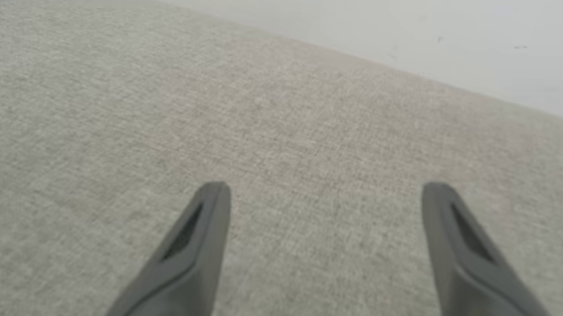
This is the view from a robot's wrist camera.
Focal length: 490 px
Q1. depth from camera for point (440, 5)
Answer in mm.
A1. ~434 millimetres

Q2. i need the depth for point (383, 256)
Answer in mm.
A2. ~134 millimetres

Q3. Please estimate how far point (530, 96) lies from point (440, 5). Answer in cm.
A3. ~12.1 centimetres

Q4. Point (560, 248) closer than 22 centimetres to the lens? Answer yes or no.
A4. Yes

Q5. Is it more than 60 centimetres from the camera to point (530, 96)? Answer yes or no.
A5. No

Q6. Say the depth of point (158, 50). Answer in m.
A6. ~0.234 metres

